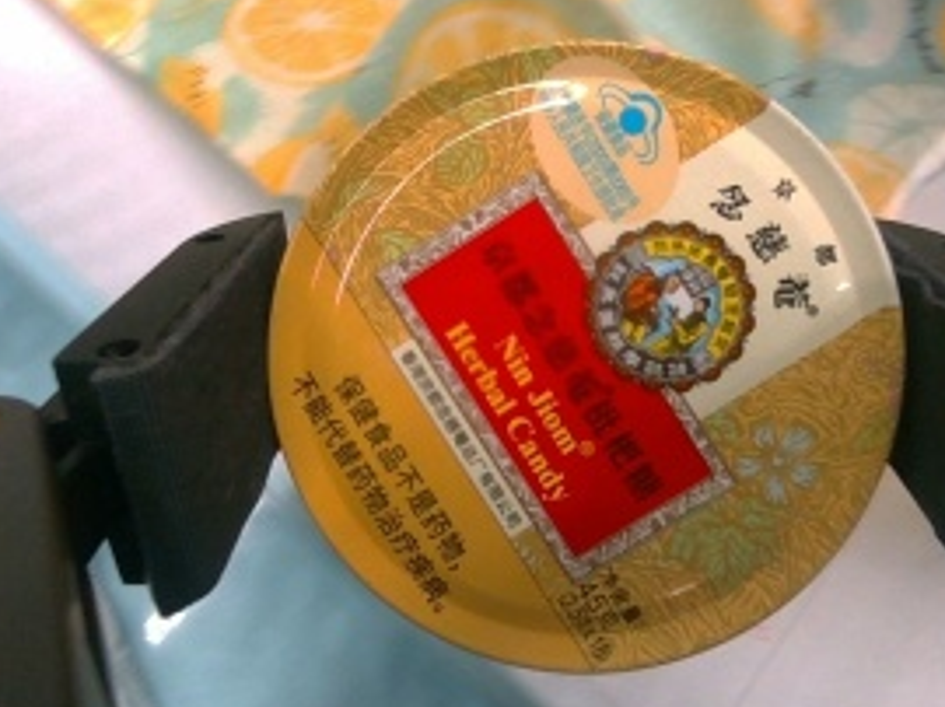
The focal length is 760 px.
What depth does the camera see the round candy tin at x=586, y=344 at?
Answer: 7.6 cm
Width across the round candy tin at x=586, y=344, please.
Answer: 6.3 cm
